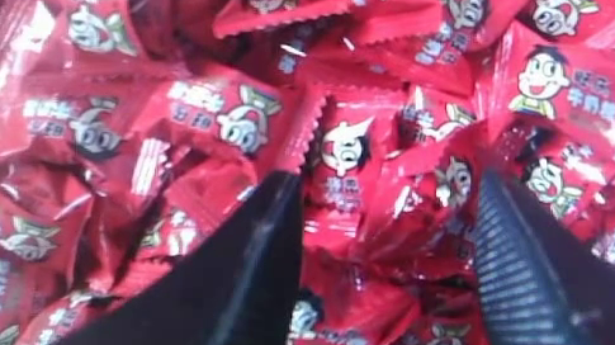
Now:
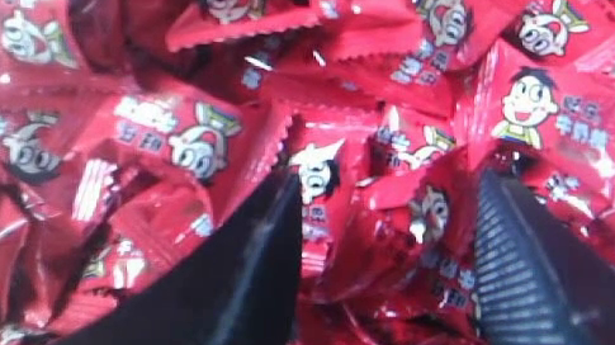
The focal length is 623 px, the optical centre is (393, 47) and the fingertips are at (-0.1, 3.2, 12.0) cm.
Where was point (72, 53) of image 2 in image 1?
[132, 42]
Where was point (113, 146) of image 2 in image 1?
[167, 125]
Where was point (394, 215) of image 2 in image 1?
[421, 182]
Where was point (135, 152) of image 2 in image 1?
[187, 131]
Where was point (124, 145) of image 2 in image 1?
[178, 124]
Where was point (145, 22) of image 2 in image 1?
[193, 13]
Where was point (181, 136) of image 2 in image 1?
[228, 115]
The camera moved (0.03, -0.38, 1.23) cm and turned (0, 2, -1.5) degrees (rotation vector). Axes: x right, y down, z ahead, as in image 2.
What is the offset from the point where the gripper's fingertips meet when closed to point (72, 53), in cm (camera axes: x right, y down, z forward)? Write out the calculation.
Match in image 1: (132, 42)
Lens distortion: small
Corrected for the turn = (132, 42) rotated by (0, -2, 1.5) degrees = (106, 35)
Disparity in x = 106 − 72 = 34 px
Pixels from centre = 106 − 393 = -287 px
Depth = (focal length × move right − pixels from centre × move ahead) / disparity = (623 × 0.03 − (-287) × 1.23) / 34 = (18.69 − (-353.01)) / 34 = 371.7 / 34 = 10.9 cm
Right of the camera = (x − centre x) × depth / focal length = (72 − 393) × 10.9 / 623 = -5.6 cm
Down from the camera = (y − centre y) × depth / focal length = (53 − 47) × 10.9 / 623 = 0.1 cm
From the fingertips = (right, down, depth) − fingertips = (-5.6, 0.1, 10.9) − (-0.1, 3.2, 12.0) = (-5.5, -3.1, -1.1) cm
If I closed now, would that point be between the fingertips? no
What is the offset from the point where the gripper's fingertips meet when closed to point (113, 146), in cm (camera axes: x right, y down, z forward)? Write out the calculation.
Match in image 1: (167, 125)
Lens distortion: small
Corrected for the turn = (167, 125) rotated by (0, -2, 1.5) degrees = (140, 120)
Disparity in x = 140 − 113 = 27 px
Pixels from centre = 140 − 393 = -253 px
Depth = (focal length × move right − pixels from centre × move ahead) / disparity = (623 × 0.03 − (-253) × 1.23) / 27 = (18.69 − (-311.19)) / 27 = 329.88 / 27 = 12.2 cm
Right of the camera = (x − centre x) × depth / focal length = (113 − 393) × 12.2 / 623 = -5.5 cm
Down from the camera = (y − centre y) × depth / focal length = (146 − 47) × 12.2 / 623 = 1.9 cm
From the fingertips = (right, down, depth) − fingertips = (-5.5, 1.9, 12.2) − (-0.1, 3.2, 12.0) = (-5.4, -1.3, 0.2) cm
If I closed now, would that point be between the fingertips? no
